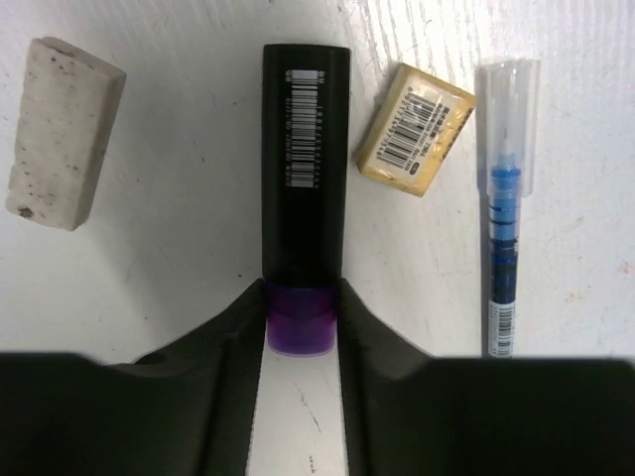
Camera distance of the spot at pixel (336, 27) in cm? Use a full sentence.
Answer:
The spot at pixel (336, 27) is at a depth of 10.6 cm.
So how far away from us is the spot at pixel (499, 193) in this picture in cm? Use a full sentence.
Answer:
From the viewpoint of this photo, the spot at pixel (499, 193) is 12.6 cm away.
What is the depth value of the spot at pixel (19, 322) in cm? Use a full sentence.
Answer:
Seen from the camera, the spot at pixel (19, 322) lies at a depth of 15.5 cm.
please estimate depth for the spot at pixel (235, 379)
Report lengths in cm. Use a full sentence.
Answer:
The distance from the camera to the spot at pixel (235, 379) is 8.8 cm.
